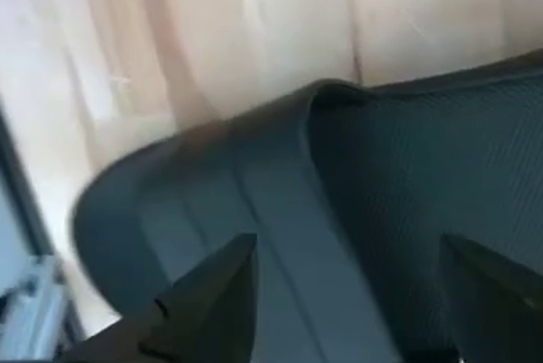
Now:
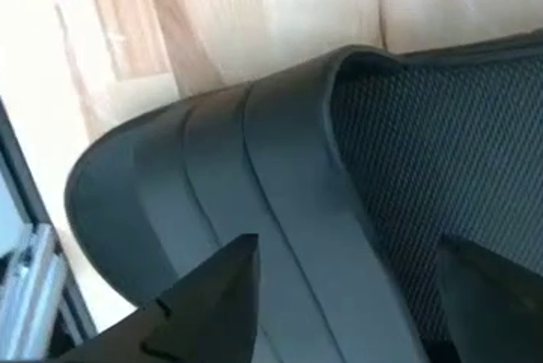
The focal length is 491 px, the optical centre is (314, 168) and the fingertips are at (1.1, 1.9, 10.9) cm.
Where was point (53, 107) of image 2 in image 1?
[60, 143]
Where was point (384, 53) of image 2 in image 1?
[354, 86]
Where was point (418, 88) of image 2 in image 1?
[386, 115]
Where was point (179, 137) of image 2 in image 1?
[176, 164]
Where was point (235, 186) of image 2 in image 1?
[226, 202]
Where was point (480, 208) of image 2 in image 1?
[452, 220]
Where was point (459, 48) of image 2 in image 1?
[420, 81]
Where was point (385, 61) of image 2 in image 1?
[355, 92]
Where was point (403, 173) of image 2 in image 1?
[376, 192]
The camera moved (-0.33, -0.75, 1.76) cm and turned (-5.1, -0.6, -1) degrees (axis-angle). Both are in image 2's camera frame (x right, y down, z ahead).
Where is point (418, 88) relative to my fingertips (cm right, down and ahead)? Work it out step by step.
Match in image 1: (386, 115)
Lens distortion: small
Corrected for the turn = (386, 115) rotated by (5.1, 0.6, 1) degrees = (394, 71)
Disparity in x = 394 - 418 = -24 px
Pixels from centre = 394 - 314 = 80 px
Depth = (focal length * move right - pixels from centre * move ahead) / disparity = (491 * (-0.33) - 80 * 1.76) / (-24) = (-162.03 - 140.8) / (-24) = -302.83 / (-24) = 12.6 cm
Right of the camera = (x - centre x) * depth / focal length = (418 - 314) * 12.6 / 491 = 2.7 cm
Down from the camera = (y - centre y) * depth / focal length = (88 - 168) * 12.6 / 491 = -2.1 cm
Offset = (right, down, depth) - fingertips = (2.7, -2.1, 12.6) - (1.1, 1.9, 10.9) = (1.6, -4.0, 1.7) cm
Between the fingers? no
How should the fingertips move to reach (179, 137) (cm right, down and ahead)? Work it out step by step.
Match in image 1: (176, 164)
Lens distortion: small
Corrected for the turn = (176, 164) rotated by (5.1, 0.6, 1) degrees = (181, 118)
Disparity in y = 118 - 137 = -19 px
Pixels from centre = 118 - 168 = -50 px
Depth = (focal length * move down - pixels from centre * move ahead) / disparity = (491 * (-0.75) - (-50) * 1.76) / (-19) = (-368.25 - (-88)) / (-19) = -280.25 / (-19) = 14.8 cm
Right of the camera = (x - centre x) * depth / focal length = (179 - 314) * 14.8 / 491 = -4.1 cm
Down from the camera = (y - centre y) * depth / focal length = (137 - 168) * 14.8 / 491 = -0.9 cm
Offset = (right, down, depth) - fingertips = (-4.1, -0.9, 14.8) - (1.1, 1.9, 10.9) = (-5.2, -2.8, 3.9) cm
Between the fingers? no
